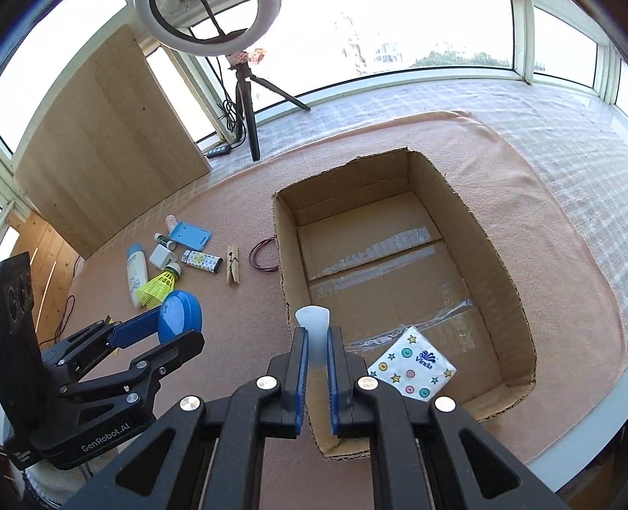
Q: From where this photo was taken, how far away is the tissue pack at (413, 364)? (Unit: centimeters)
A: 16.2 cm.
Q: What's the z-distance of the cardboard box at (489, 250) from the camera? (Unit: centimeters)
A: 16.4 cm.
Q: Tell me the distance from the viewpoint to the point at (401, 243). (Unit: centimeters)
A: 25.2 cm.
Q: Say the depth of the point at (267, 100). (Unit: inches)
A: 20.3 in.
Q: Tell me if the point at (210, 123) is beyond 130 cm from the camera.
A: Nope.
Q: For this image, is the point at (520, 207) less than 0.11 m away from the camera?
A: Nope.
